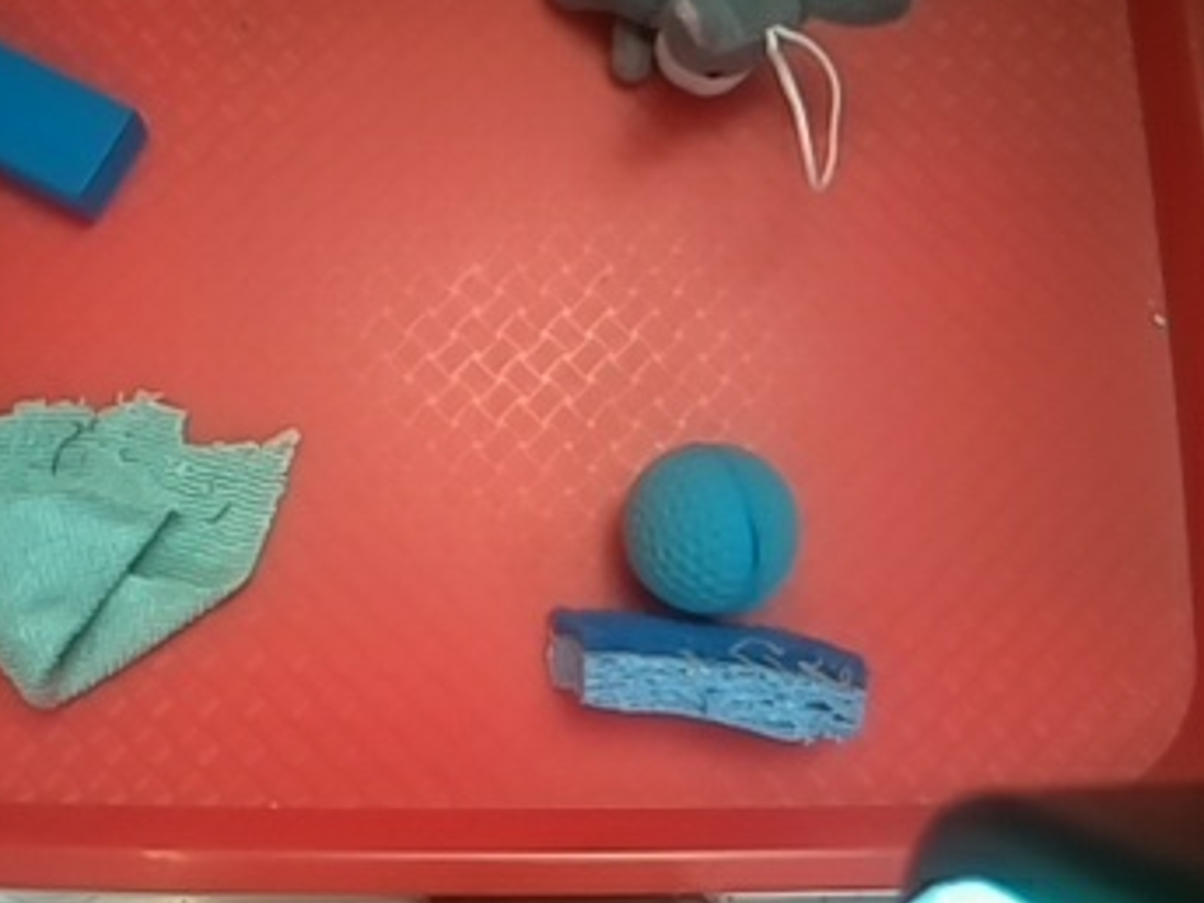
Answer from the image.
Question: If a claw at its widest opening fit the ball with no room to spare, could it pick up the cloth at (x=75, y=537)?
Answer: No

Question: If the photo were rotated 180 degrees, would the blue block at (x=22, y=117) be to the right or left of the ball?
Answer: Right

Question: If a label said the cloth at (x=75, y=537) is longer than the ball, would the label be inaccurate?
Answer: No

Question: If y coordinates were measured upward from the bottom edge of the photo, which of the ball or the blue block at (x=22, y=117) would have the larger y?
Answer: The blue block

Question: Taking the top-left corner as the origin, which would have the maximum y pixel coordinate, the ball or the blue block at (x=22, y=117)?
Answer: The ball

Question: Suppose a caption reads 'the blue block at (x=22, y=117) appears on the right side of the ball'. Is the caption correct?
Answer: No

